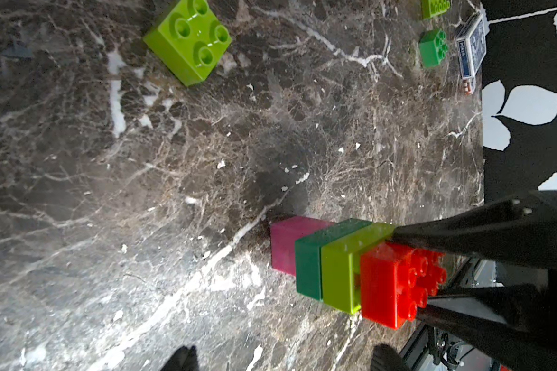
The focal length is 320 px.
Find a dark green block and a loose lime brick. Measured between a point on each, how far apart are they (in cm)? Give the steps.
Dark green block: at (432, 47), depth ≈ 39.8 cm
Loose lime brick: at (187, 35), depth ≈ 15.6 cm
Difference across the image ≈ 25.2 cm
Depth difference = 39.8 - 15.6 = 24.2 cm
Distance = sqrt(difference across the image^2 + depth difference^2) = sqrt(25.2^2 + 24.2^2) = 34.9 cm
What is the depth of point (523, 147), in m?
0.672
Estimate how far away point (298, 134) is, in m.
0.251
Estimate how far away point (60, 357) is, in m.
0.143
